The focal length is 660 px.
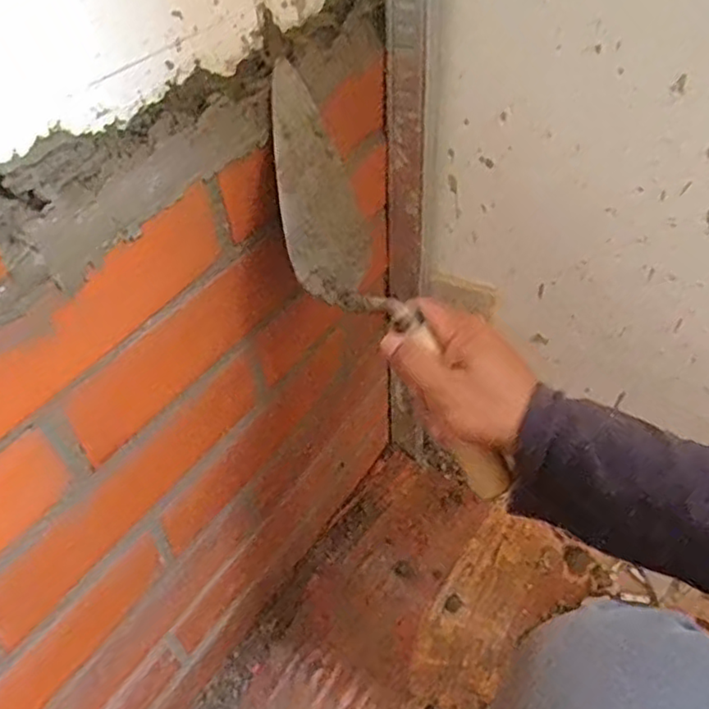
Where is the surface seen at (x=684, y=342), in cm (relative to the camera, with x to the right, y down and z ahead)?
(26.5, -1.0, 53.0)

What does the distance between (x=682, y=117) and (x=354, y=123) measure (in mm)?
237

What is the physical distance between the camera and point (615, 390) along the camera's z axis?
589 mm

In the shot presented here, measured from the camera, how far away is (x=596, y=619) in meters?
0.33

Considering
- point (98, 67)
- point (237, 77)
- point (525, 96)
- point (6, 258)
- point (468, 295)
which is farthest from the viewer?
point (468, 295)

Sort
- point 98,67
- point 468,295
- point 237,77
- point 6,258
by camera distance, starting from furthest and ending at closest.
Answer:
point 468,295 > point 237,77 > point 98,67 > point 6,258

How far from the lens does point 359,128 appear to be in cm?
52.8

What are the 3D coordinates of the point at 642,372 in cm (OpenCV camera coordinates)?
(24.8, 1.5, 56.8)

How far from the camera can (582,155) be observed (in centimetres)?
47.2

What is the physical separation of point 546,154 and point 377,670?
0.49 m

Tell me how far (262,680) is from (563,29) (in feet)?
1.99

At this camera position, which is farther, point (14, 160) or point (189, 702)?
point (189, 702)

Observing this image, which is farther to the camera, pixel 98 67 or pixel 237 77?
pixel 237 77

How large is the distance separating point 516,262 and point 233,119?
0.28 m

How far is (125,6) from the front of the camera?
342mm

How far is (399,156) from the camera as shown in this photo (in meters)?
0.53

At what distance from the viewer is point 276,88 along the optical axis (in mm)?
411

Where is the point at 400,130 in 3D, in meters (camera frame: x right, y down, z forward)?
(0.036, -0.176, 0.516)

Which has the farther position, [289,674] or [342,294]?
[289,674]

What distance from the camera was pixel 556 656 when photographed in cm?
32.2

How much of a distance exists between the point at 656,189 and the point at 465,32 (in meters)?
0.17

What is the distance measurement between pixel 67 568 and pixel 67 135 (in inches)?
9.98

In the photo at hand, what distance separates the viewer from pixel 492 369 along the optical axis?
41.4 centimetres
